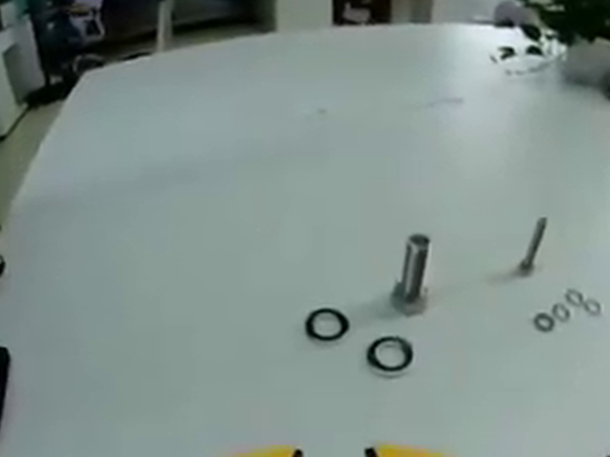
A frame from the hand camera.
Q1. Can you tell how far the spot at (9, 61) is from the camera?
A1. About 293.7 cm

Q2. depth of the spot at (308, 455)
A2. About 25.5 cm

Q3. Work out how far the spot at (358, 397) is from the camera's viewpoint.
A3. About 28.8 cm

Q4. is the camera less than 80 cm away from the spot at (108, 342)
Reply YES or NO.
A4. YES

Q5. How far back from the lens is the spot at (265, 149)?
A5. About 57.7 cm

